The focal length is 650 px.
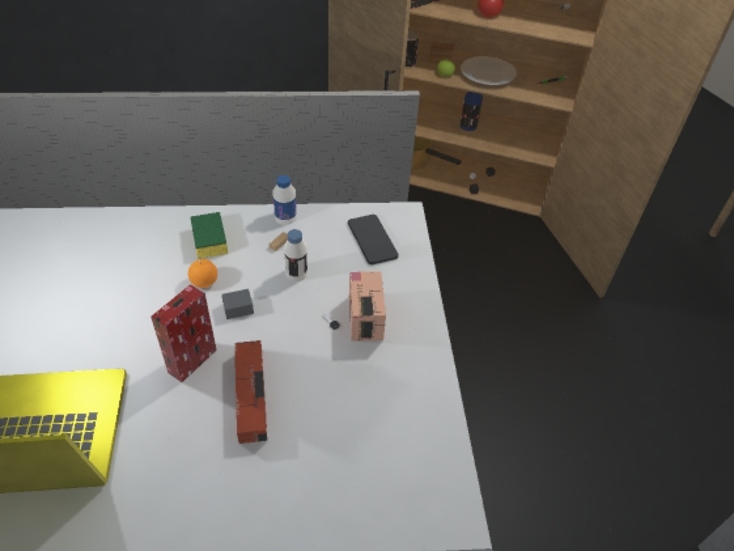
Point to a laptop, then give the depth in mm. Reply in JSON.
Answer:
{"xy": [25, 414], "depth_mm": 1122}

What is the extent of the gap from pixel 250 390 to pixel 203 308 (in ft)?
0.55

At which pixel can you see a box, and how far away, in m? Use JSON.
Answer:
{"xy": [367, 306], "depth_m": 1.241}

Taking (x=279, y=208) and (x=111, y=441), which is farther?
(x=279, y=208)

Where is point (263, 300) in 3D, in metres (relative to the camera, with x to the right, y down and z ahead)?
(-0.215, 0.052, 1.341)

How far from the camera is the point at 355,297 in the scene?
1.26m

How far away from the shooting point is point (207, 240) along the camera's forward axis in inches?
55.14

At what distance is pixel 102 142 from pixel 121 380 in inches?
29.89

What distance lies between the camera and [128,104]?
62.49 inches

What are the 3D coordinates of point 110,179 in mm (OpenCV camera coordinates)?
(-700, -260, 1751)

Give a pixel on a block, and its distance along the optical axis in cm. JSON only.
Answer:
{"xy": [237, 304], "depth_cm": 129.1}

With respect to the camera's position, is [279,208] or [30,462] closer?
[30,462]

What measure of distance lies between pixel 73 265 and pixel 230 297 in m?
0.37

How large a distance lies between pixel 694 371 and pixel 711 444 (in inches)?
10.15

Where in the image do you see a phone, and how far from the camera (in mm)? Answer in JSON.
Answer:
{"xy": [373, 240], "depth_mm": 1467}

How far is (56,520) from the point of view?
39.83 inches

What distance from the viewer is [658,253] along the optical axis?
2427mm

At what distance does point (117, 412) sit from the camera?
44.58 inches

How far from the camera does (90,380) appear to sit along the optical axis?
1175 millimetres

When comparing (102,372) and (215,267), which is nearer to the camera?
(102,372)

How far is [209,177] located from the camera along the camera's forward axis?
1770 millimetres
